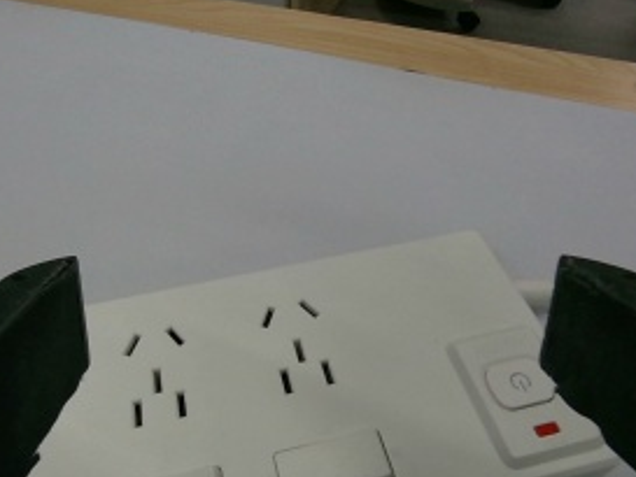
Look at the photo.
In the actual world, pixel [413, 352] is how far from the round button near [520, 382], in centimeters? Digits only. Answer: 3.0
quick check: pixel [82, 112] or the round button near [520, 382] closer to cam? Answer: round button near [520, 382]
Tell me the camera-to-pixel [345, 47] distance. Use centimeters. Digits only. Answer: 36.4
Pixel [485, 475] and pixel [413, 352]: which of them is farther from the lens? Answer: pixel [413, 352]
